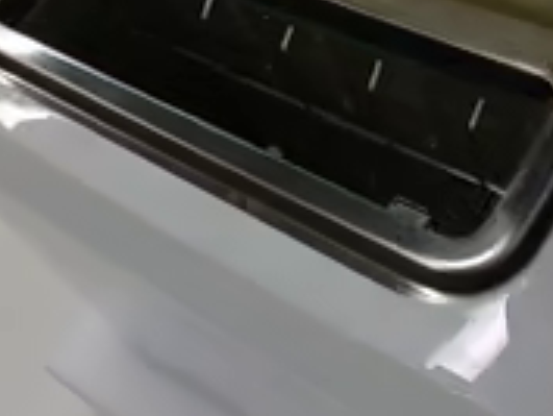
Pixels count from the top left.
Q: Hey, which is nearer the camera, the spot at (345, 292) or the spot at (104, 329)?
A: The spot at (345, 292)
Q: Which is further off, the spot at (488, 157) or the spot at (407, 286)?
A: The spot at (488, 157)
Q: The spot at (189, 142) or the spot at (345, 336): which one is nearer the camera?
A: The spot at (345, 336)
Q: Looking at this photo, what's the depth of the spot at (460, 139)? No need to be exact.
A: 216 millimeters
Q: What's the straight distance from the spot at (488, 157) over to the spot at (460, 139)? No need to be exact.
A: 10 millimeters
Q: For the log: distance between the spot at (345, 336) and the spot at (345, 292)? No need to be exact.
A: 8 millimeters
